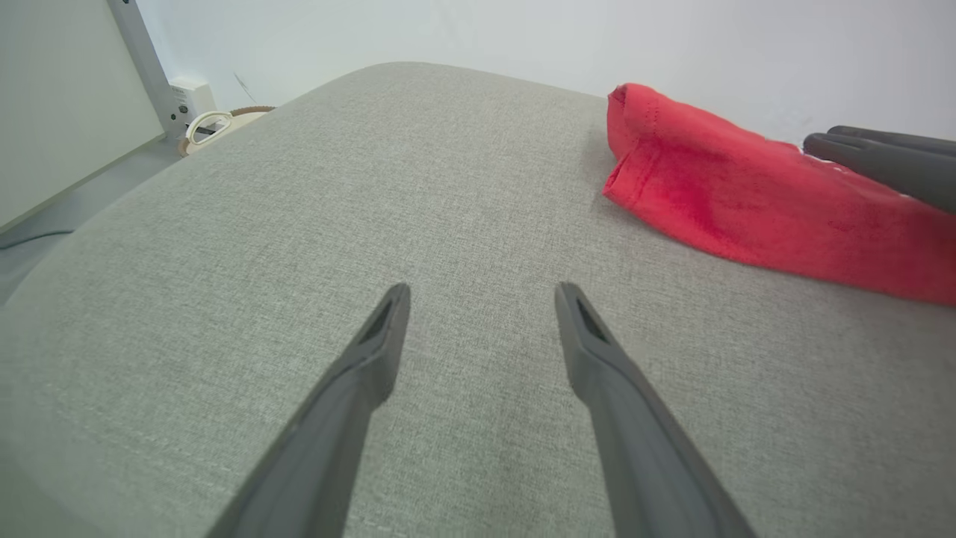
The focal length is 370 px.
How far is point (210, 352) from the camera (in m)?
0.16
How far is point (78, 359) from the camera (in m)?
0.16
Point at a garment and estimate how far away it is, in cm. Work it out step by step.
Location: (717, 194)
Endpoints: (756, 265), (801, 152)
Span in pixels = √((801 - 756)² + (265 - 152)²) = 122 px
True span ≈ 6.7 cm
Distance = focal length × true span / span in pixels = 370 × 6.7 / 122 = 20.3 cm
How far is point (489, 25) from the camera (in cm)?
54.8
